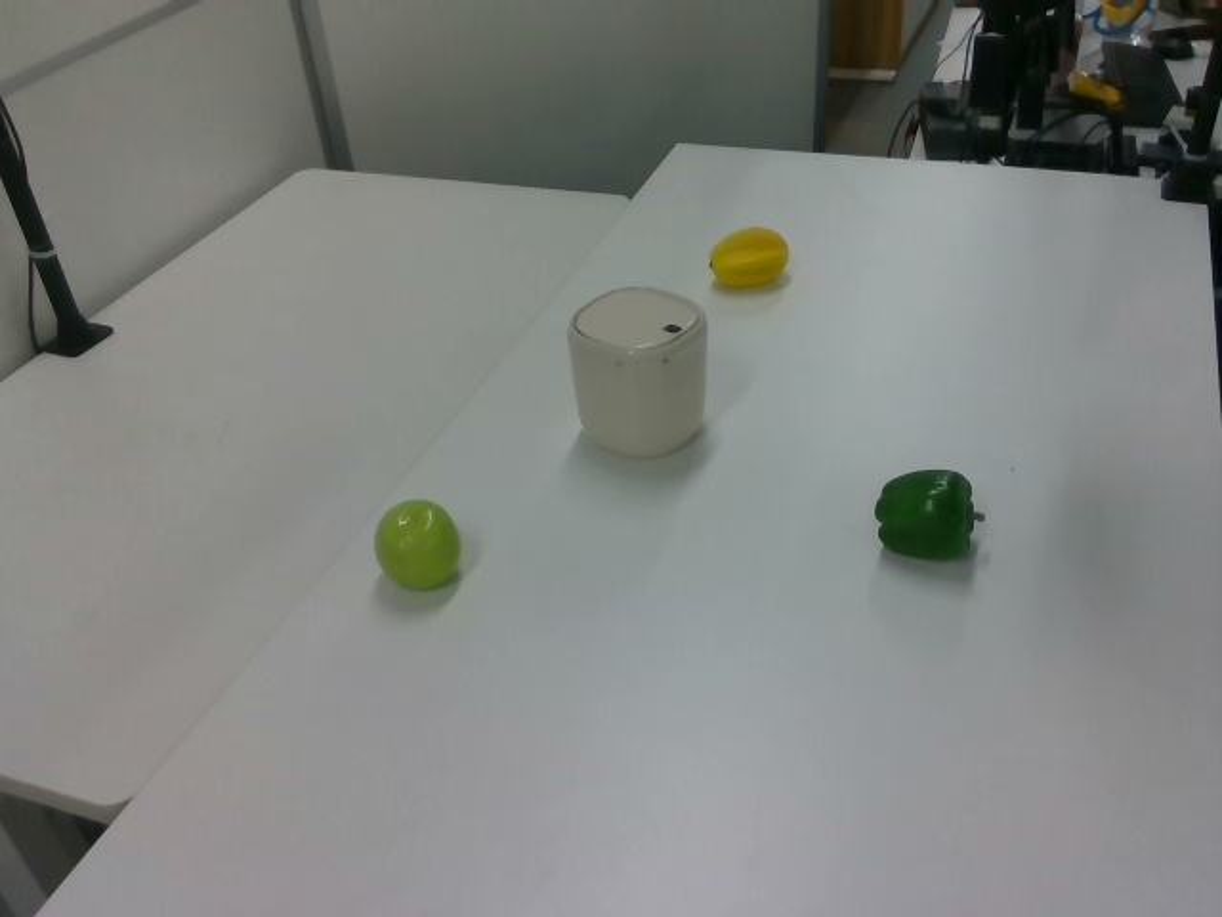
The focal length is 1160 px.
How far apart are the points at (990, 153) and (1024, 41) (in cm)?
9.3
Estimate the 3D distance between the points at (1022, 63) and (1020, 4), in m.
0.047
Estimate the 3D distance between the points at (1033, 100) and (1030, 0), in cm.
12.5
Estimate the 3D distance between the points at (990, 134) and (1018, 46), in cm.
7.2
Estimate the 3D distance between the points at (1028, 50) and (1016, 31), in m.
0.022
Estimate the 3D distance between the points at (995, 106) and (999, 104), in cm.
0.4
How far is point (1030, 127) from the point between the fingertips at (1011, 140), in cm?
4.3
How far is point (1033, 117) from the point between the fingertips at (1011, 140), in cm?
4.5
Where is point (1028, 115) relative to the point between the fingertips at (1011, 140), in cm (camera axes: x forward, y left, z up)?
2.4, -2.4, 2.9
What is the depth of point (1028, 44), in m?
0.967
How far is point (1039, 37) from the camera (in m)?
0.986
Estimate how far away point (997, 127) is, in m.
0.978
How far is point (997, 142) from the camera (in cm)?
98.6
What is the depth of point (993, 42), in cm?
93.8
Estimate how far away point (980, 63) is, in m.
0.949
